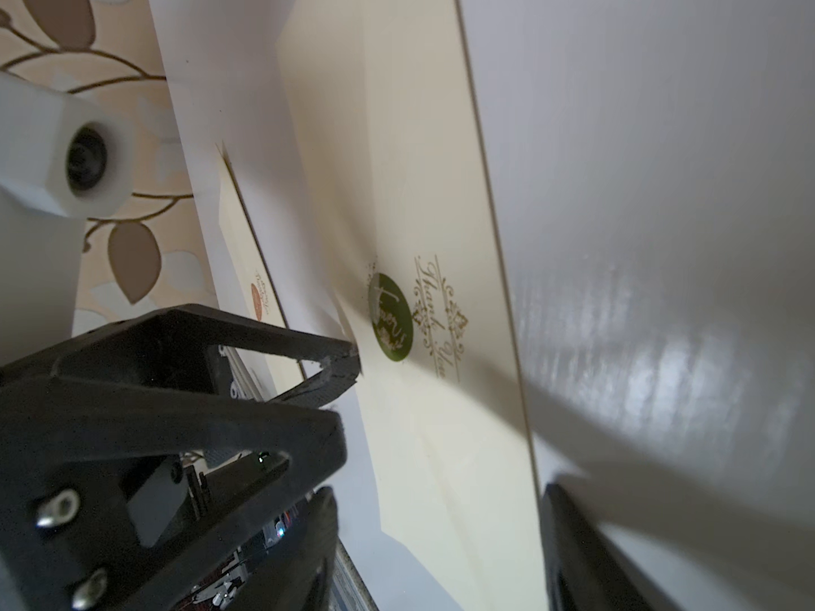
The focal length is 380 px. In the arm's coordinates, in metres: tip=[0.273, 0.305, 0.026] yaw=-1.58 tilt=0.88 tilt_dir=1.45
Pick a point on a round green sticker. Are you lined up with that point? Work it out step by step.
Round green sticker: at (388, 309)
Where the gripper would land if it went straight down: (502, 461)
Gap right in the picture ≈ -0.056 m
Gap up in the picture ≈ 0.026 m
Picture right, in the arm's axes = (cos(yaw), sin(yaw)) = (cos(-1.58), sin(-1.58)) = (-0.009, -1.000)
Picture up, in the arm's axes = (-sin(yaw), cos(yaw)) = (1.000, -0.009)
Move = gap right × picture right + gap up × picture up = -0.056 × (-0.009, -1.000) + 0.026 × (1.000, -0.009) = (0.027, 0.056) m
Target = tip + move = (0.273, 0.305) + (0.027, 0.056) = (0.300, 0.361) m
Length of the move = √(0.027² + 0.056²) = 0.062 m
Lined up (within 0.02 m)? 0.062 ≥ 0.02, so no
